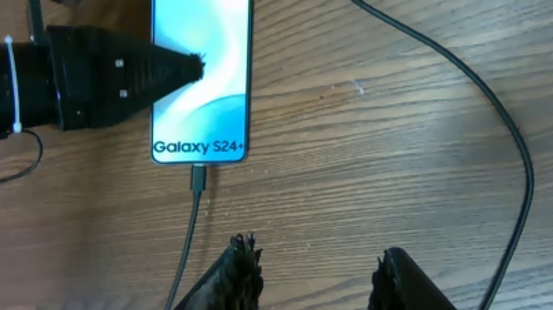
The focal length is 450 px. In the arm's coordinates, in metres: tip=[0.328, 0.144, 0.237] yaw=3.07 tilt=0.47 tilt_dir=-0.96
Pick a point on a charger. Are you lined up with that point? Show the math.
Charger: pixel (192, 221)
Going straight down, the gripper lands at: (429, 131)
Error right in the image ≈ -0.204 m
Error up in the image ≈ -0.090 m
Image right, in the arm's axes = (cos(yaw), sin(yaw)) = (cos(3.07), sin(3.07)) = (-0.997, 0.072)
Image up, in the arm's axes = (-sin(yaw), cos(yaw)) = (-0.072, -0.997)
Move = error right × image right + error up × image up = -0.204 × (-0.997, 0.072) + (-0.090) × (-0.072, -0.997) = (0.210, 0.075) m
Goal = tip + move = (0.328, 0.144) + (0.210, 0.075) = (0.538, 0.219) m
Distance to move = √(0.210² + 0.075²) = 0.223 m
Lined up (within 0.02 m)? 0.223 ≥ 0.02, so no
